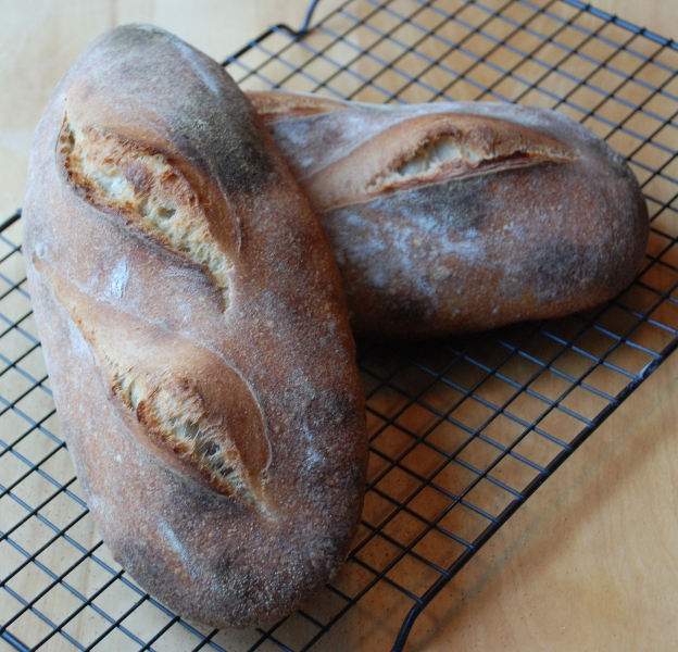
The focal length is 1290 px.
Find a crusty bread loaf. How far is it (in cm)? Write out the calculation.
Position in the image: (192, 335)
Edges: (114, 30), (262, 622)
Size in the image = sqrt((262 - 114)^2 + (622 - 30)^2) = 610 px
Physical size: about 24.0 cm
Depth = focal length * physical size / size in the image = 1290 * 24.0 / 610 = 50.8 cm
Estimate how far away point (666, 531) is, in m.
0.522
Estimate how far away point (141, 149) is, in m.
0.516
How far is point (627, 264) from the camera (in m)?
0.566
